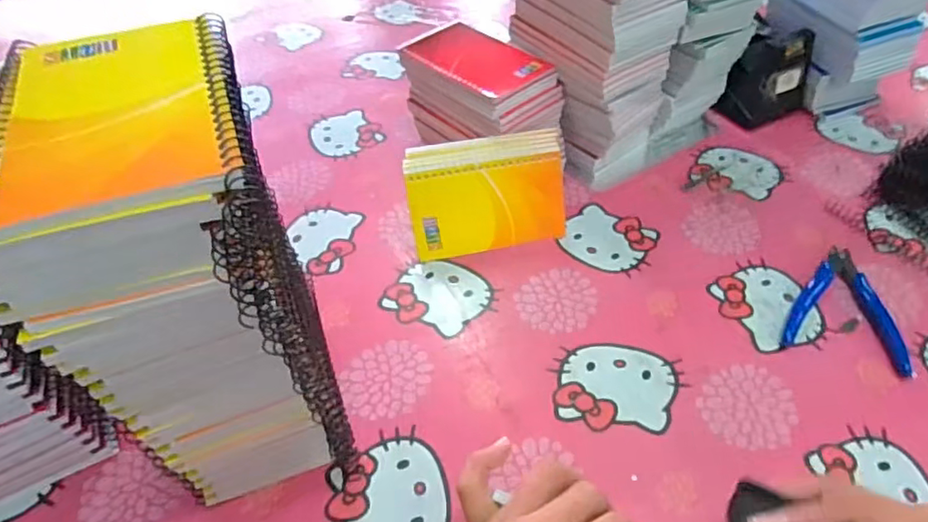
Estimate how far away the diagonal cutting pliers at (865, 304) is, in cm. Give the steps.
Edges: (780, 338), (913, 371)
True span across the line of sight ≈ 10.7 cm
Apparent span = √((913 - 780)² + (371 - 338)²) = 137 px
Focal length ≈ 600 px
Distance from the camera = focal length · true span / apparent span = 600 · 10.7 / 137 = 46.9 cm
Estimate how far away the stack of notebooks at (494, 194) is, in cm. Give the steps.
Edges: (407, 207), (564, 184)
True span across the line of sight ≈ 13.5 cm
Apparent span = √((564 - 407)² + (207 - 184)²) = 159 px
Distance from the camera = focal length · true span / apparent span = 600 · 13.5 / 159 = 50.9 cm
